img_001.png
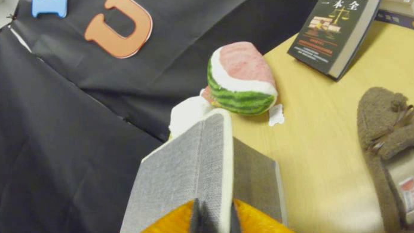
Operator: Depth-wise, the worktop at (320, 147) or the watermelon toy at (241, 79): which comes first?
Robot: the worktop
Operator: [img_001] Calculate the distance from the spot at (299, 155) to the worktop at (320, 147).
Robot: Around 1.6 inches, point to point.
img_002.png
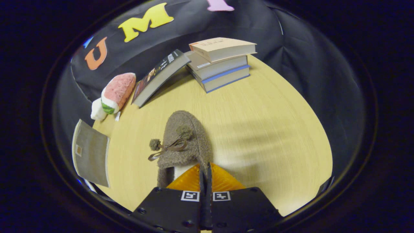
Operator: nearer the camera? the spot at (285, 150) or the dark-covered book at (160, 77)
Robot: The spot at (285, 150) is closest.
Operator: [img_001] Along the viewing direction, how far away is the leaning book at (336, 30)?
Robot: About 11.4 inches from the camera.
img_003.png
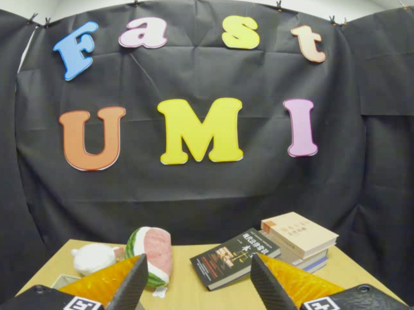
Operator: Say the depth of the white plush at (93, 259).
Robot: Around 19.2 inches.
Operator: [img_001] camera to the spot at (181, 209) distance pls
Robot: 5.0 inches, roughly.
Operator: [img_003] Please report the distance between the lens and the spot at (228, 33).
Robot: 32.2 inches, roughly.
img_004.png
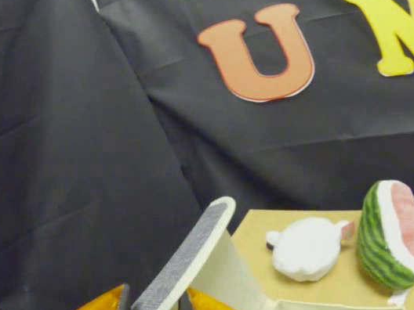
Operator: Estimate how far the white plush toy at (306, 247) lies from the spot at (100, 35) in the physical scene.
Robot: Straight line: 37.1 inches.
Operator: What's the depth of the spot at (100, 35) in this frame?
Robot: Maybe 29.4 inches.
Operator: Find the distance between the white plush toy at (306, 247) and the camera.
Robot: Looks like 16.7 inches.
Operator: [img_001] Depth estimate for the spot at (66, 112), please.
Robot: Roughly 30.4 inches.
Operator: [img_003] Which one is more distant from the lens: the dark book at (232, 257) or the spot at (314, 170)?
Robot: Looks like the spot at (314, 170).
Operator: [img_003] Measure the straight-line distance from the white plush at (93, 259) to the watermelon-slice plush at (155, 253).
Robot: Somewhere around 8.0 inches.
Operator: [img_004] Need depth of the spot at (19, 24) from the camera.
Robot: Maybe 21.6 inches.
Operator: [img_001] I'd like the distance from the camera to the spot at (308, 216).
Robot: The spot at (308, 216) sits about 7.7 inches away.
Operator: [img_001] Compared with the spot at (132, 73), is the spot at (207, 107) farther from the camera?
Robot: no
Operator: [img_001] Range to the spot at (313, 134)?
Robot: 11.5 inches.
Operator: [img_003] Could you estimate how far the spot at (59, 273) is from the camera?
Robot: Somewhere near 18.7 inches.
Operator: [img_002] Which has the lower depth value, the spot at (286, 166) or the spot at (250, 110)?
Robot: The spot at (286, 166).
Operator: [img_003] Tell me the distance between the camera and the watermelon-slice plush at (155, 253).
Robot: 21.1 inches.
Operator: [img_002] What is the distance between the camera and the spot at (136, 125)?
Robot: It's 10.6 inches away.
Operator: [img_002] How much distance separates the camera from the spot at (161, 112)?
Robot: 11.1 inches from the camera.
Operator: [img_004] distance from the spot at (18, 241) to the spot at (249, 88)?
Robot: ~34.2 inches
